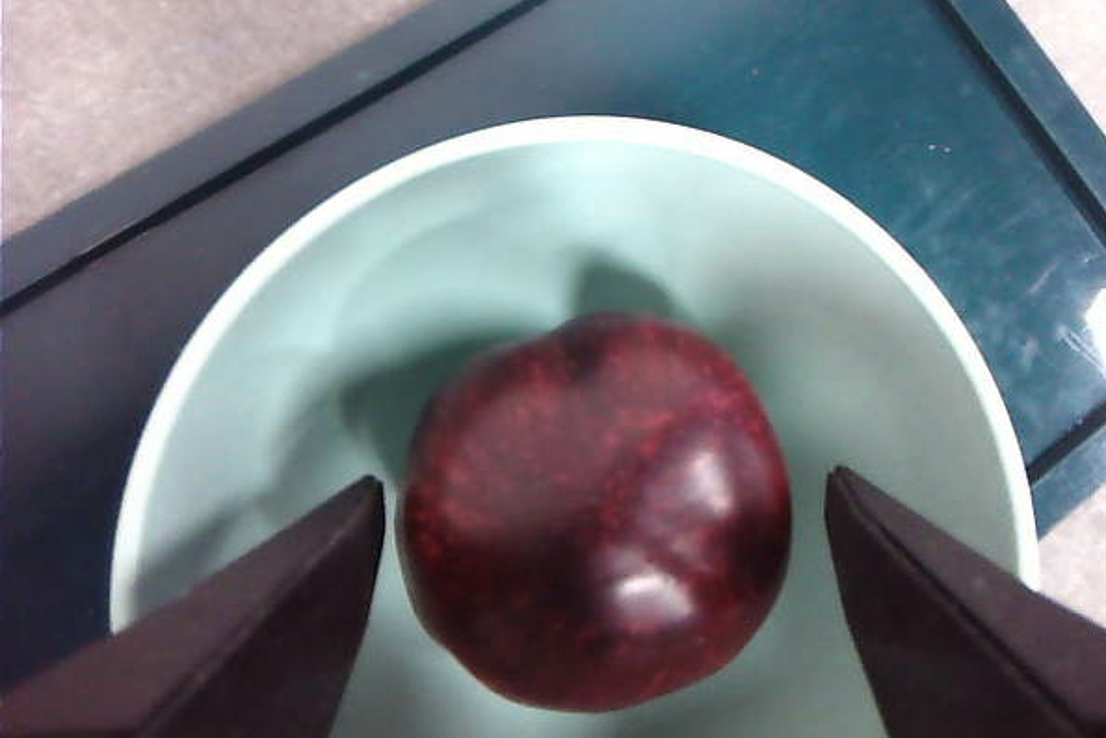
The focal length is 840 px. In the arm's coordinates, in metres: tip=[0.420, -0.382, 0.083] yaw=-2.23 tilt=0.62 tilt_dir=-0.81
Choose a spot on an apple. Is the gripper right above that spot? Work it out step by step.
Apple: at (597, 515)
Where the gripper would land: (615, 495)
Error right in the picture ≈ -0.003 m
Error up in the picture ≈ -0.002 m
Picture right, in the arm's axes = (cos(yaw), sin(yaw)) = (cos(-2.23), sin(-2.23)) = (-0.612, -0.790)
Picture up, in the arm's axes = (-sin(yaw), cos(yaw)) = (0.790, -0.612)
Move = error right × picture right + error up × picture up = -0.003 × (-0.612, -0.790) + (-0.002) × (0.790, -0.612) = (0.000, 0.004) m
New position = tip + move = (0.420, -0.382) + (0.000, 0.004) = (0.420, -0.378) m
Length of the move = √(0.000² + 0.004²) = 0.004 m
Lined up (within 0.02 m)? 0.004 < 0.02, so yes
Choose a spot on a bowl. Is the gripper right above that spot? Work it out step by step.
Bowl: at (502, 231)
Where the gripper would land: (615, 495)
Error right in the picture ≈ -0.017 m
Error up in the picture ≈ 0.045 m
Picture right, in the arm's axes = (cos(yaw), sin(yaw)) = (cos(-2.23), sin(-2.23)) = (-0.612, -0.790)
Picture up, in the arm's axes = (-sin(yaw), cos(yaw)) = (0.790, -0.612)
Move = error right × picture right + error up × picture up = -0.017 × (-0.612, -0.790) + 0.045 × (0.790, -0.612) = (0.046, -0.014) m
New position = tip + move = (0.420, -0.382) + (0.046, -0.014) = (0.466, -0.396) m
Length of the move = √(0.046² + (-0.014)²) = 0.048 m
Lined up (within 0.02 m)? 0.048 ≥ 0.02, so no
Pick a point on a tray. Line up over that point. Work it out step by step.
Tray: at (787, 2)
Where the gripper would land: (615, 495)
Error right in the picture ≈ 0.045 m
Error up in the picture ≈ 0.110 m
Picture right, in the arm's axes = (cos(yaw), sin(yaw)) = (cos(-2.23), sin(-2.23)) = (-0.612, -0.790)
Picture up, in the arm's axes = (-sin(yaw), cos(yaw)) = (0.790, -0.612)
Move = error right × picture right + error up × picture up = 0.045 × (-0.612, -0.790) + 0.110 × (0.790, -0.612) = (0.059, -0.103) m
New position = tip + move = (0.420, -0.382) + (0.059, -0.103) = (0.479, -0.485) m
Length of the move = √(0.059² + (-0.103)²) = 0.119 m
Lined up before moving (within 0.02 m)? 0.119 ≥ 0.02, so no
